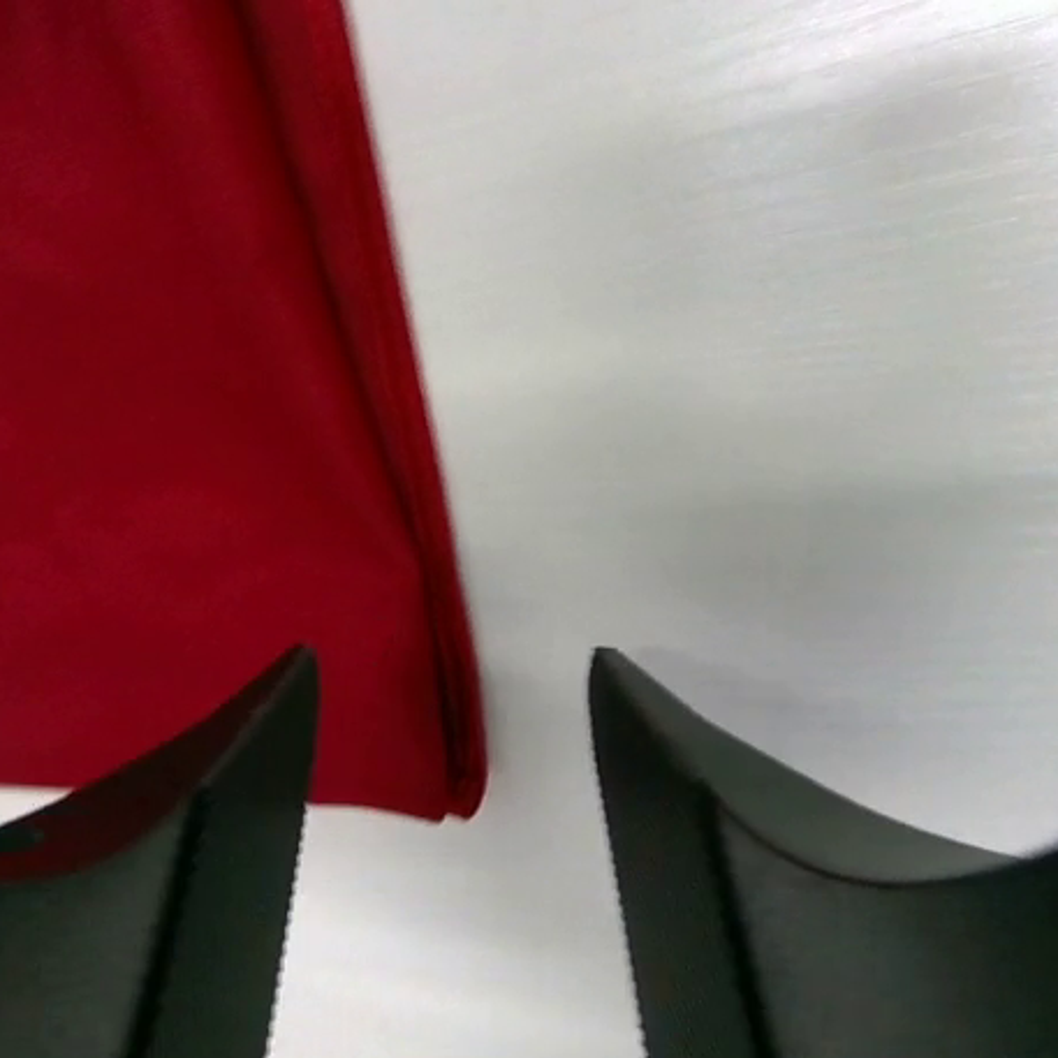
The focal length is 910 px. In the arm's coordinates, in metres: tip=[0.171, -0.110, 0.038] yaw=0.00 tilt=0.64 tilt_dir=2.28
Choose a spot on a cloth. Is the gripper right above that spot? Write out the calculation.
Cloth: pixel (133, 464)
Going straight down, the gripper lands at: (520, 600)
Gap right in the picture ≈ -0.090 m
Gap up in the picture ≈ 0.016 m
Picture right, in the arm's axes = (cos(yaw), sin(yaw)) = (cos(0.00), sin(0.00)) = (1.000, 0.000)
Picture up, in the arm's axes = (-sin(yaw), cos(yaw)) = (0.000, 1.000)
Move = gap right * picture right + gap up * picture up = -0.090 * (1.000, 0.000) + 0.016 * (0.000, 1.000) = (-0.090, 0.016) m
Goal = tip + move = (0.171, -0.110) + (-0.090, 0.016) = (0.081, -0.094) m
Length of the move = sqrt((-0.090)^2 + 0.016^2) = 0.091 m
Lined up (within 0.02 m)? 0.091 >= 0.02, so no
